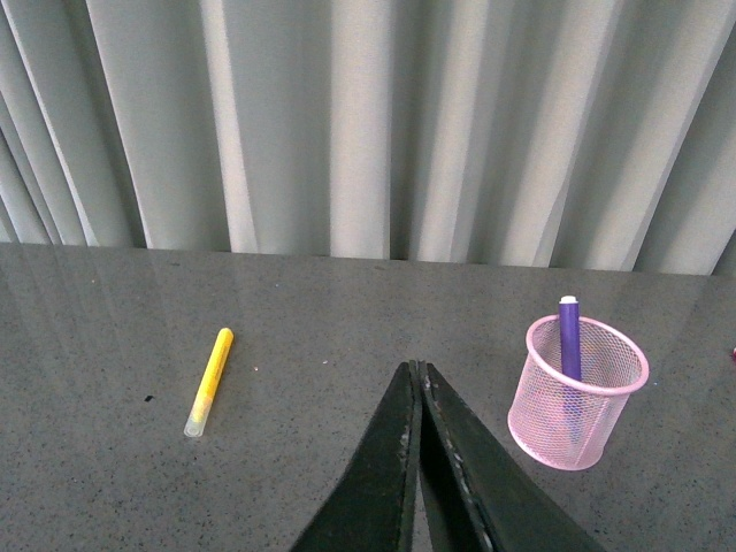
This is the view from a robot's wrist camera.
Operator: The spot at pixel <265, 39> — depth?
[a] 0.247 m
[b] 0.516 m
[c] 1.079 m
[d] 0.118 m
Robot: b
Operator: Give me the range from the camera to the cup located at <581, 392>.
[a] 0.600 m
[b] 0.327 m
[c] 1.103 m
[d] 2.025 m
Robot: b
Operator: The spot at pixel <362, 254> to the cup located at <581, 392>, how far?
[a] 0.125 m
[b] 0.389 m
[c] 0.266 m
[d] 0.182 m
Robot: b
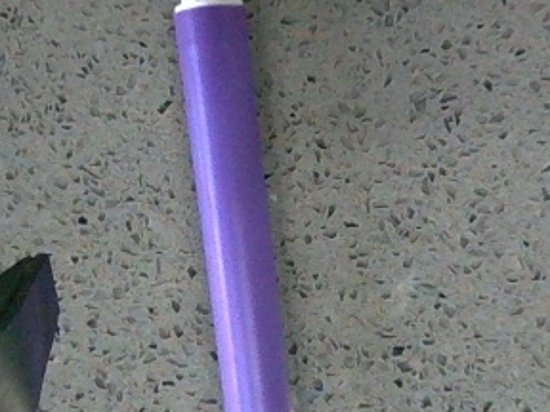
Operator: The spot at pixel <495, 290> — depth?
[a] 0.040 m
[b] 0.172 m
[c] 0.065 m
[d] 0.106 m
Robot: b
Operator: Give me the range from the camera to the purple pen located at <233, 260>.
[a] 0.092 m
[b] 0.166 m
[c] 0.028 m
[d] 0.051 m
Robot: b
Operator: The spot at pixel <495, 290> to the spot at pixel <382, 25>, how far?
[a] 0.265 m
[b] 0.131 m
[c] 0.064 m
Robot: c
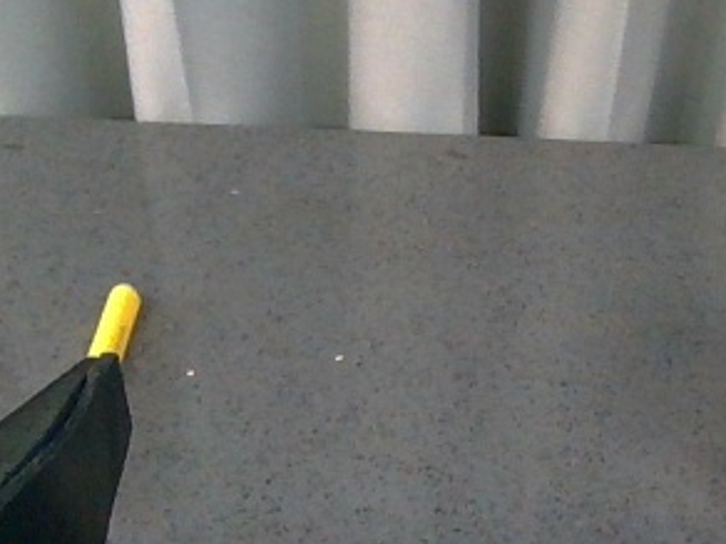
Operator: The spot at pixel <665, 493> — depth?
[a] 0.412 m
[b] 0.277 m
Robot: a
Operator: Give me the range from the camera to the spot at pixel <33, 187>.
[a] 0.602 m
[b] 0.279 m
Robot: a
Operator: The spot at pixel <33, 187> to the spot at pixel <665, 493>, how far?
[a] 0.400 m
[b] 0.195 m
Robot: a
